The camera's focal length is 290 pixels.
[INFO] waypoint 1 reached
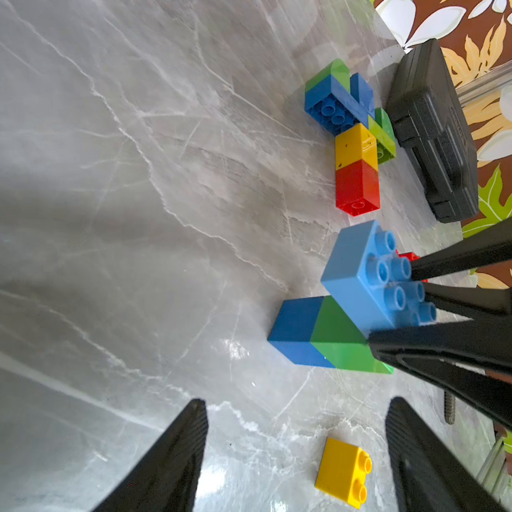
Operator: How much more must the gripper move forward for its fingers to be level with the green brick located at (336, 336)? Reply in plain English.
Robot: Depth-wise, along the approach, the green brick located at (336, 336) lies in front of the fingers by 6.0 centimeters.
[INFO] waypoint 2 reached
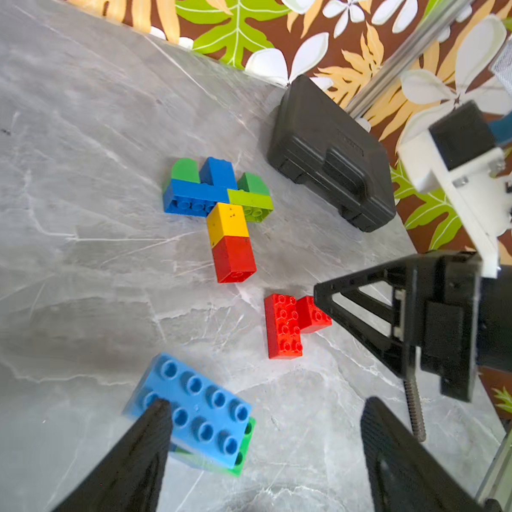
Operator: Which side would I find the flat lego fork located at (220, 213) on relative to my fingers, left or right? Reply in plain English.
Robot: Relative to the gripper, the flat lego fork located at (220, 213) is on the left.
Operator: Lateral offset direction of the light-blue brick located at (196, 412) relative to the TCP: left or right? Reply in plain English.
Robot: Horizontally, the light-blue brick located at (196, 412) is offset from the gripper to the left.
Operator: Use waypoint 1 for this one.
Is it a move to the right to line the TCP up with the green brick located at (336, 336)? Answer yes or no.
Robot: Yes.
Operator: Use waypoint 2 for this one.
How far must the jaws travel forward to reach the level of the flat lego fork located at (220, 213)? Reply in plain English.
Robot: The forward offset of the flat lego fork located at (220, 213) from the gripper's fingertips along the approach axis is 23.1 centimeters.
